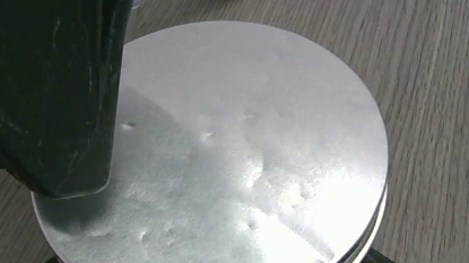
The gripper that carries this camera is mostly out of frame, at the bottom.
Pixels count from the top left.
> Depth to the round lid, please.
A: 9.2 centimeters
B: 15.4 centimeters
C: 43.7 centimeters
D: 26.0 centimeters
A
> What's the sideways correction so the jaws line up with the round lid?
Right: 0.5 centimeters.
